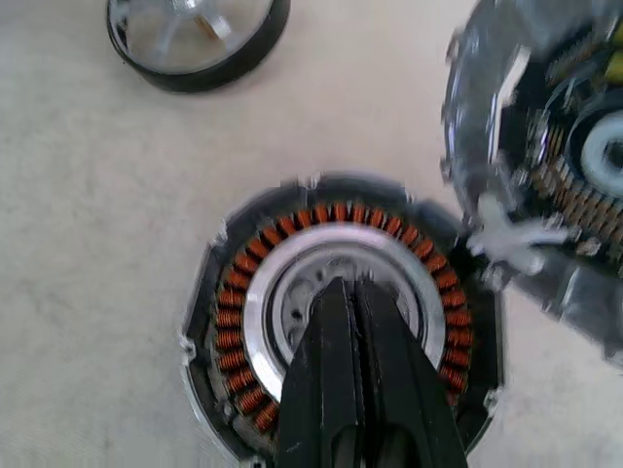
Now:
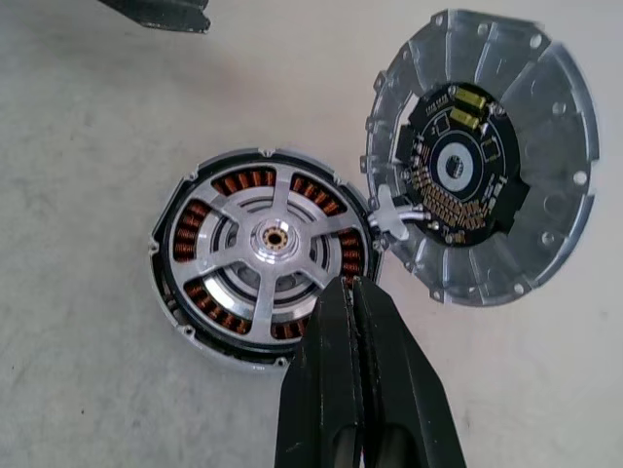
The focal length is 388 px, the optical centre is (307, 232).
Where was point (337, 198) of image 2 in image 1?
[415, 223]
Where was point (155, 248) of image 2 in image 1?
[190, 349]
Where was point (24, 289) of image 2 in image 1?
[48, 422]
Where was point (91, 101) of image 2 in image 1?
[89, 164]
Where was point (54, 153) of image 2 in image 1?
[58, 238]
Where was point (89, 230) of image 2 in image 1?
[111, 328]
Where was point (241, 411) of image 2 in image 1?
out of view
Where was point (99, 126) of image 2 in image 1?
[103, 192]
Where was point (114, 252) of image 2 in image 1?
[145, 351]
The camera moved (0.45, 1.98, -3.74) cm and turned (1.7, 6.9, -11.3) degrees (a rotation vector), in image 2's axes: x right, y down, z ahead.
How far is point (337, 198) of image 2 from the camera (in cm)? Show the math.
Same point in image 1: (415, 223)
Lens distortion: small
Without the rotation = (415, 223) rotated by (-1.7, -6.9, 11.3) degrees = (365, 251)
Disparity in y = 251 - 198 = 53 px
Pixels from centre = 251 - 232 = 19 px
Depth = (focal length * move down - pixels from centre * move ahead) / disparity = (388 * 1.98 - 19 * (-3.74)) / 53 = (768.24 - (-71.06)) / 53 = 839.3 / 53 = 15.8 cm
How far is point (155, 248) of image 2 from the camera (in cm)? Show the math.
Same point in image 1: (190, 349)
Lens distortion: small
Without the rotation = (190, 349) rotated by (-1.7, -6.9, 11.3) degrees = (112, 336)
Disparity in y = 336 - 248 = 88 px
Pixels from centre = 336 - 232 = 104 px
Depth = (focal length * move down - pixels from centre * move ahead) / disparity = (388 * 1.98 - 104 * (-3.74)) / 88 = (768.24 - (-388.96)) / 88 = 1157.2 / 88 = 13.2 cm
